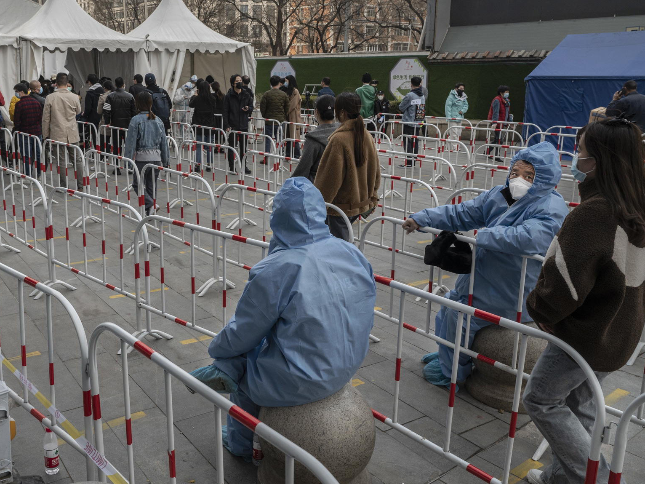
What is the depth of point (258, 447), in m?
3.44
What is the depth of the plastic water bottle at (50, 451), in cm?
341.8
